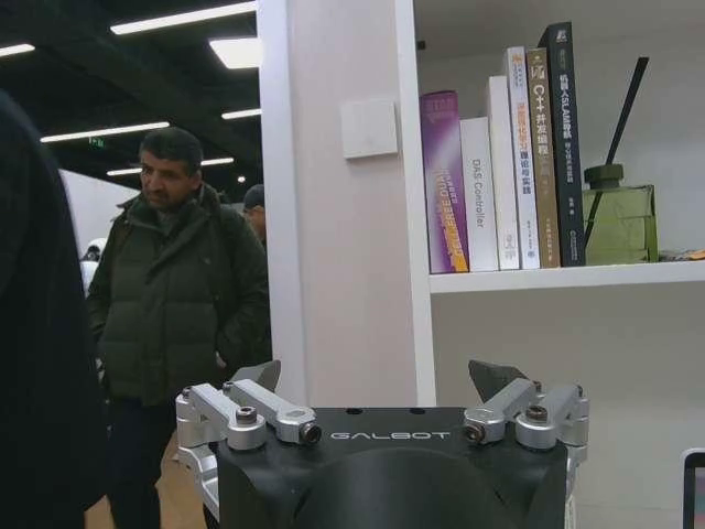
Input: Check whether pixel [82, 29] lies at a greater depth than pixel [501, 215].
Output: yes
Input: Give me the range from the camera to pixel [560, 119]. Give it in cm. Digits only.
Output: 45.1
Input: I'd like to know how much farther pixel [125, 18] is than pixel [618, 49] from where the camera is. Give it in cm. Digits only.
Output: 359.7
Input: how far away is pixel [88, 150] from the camera in this shot
Give it in cm. Digits only.
Output: 615.4
Input: How far from pixel [501, 215] is pixel [125, 18]? Give it in cm. Digits only.
Output: 506.8
Input: What's the range from the camera to pixel [553, 49]? Give it in cm. Digits only.
Output: 45.1
